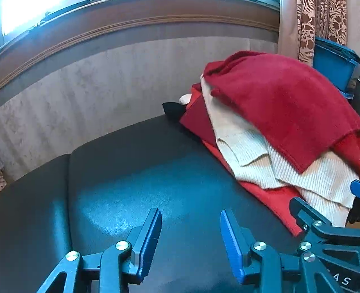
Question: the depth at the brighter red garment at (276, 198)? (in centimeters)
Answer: 26.5 centimetres

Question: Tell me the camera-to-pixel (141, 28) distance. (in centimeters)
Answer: 45.5 centimetres

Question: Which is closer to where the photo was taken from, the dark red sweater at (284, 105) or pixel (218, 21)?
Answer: the dark red sweater at (284, 105)

